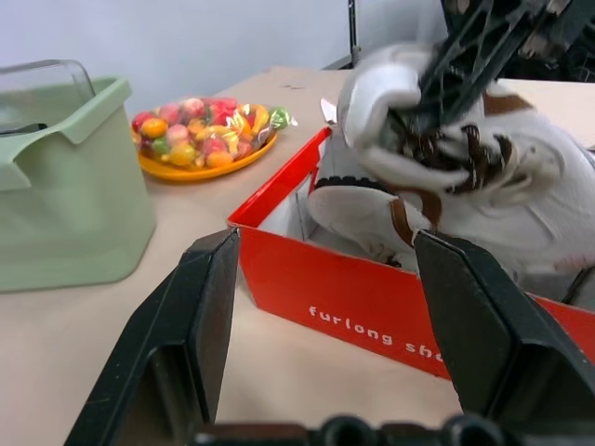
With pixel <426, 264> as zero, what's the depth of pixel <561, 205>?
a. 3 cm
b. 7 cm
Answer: b
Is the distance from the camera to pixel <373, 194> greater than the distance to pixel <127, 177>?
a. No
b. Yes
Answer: a
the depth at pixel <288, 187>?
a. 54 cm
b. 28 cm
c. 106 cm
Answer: b
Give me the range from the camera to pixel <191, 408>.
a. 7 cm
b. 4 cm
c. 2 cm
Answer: a
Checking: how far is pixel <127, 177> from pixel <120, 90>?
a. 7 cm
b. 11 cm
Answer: a
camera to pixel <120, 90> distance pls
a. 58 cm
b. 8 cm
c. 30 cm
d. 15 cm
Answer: c
